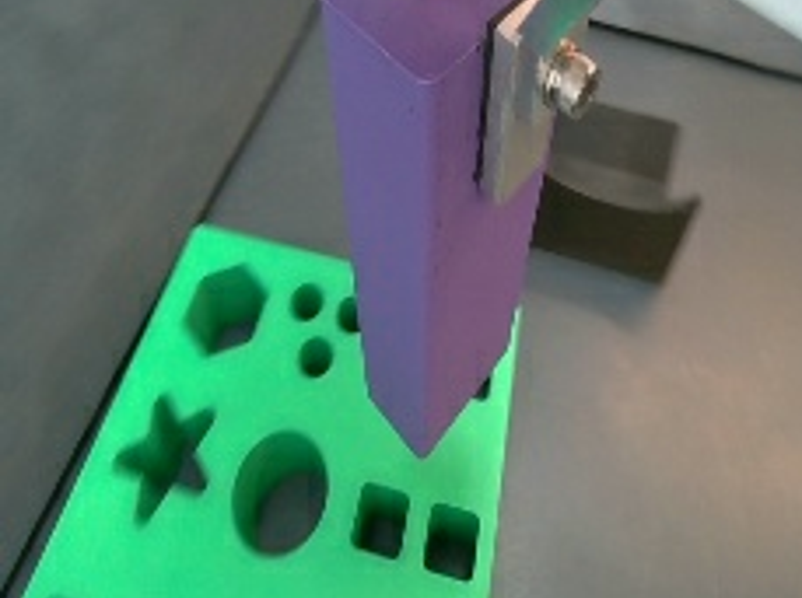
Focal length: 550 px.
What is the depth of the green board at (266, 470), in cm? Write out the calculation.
Physical size ~ 23.2 cm
Edge pixels: (92, 453), (499, 495)
Size in the image = sqrt((499 - 92)**2 + (495 - 453)**2) = 409 px
Depth = focal length * physical size / size in the image = 550 * 23.2 / 409 = 31.2 cm
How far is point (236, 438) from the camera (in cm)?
31.5
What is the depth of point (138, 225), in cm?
40.5
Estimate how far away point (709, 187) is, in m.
0.477
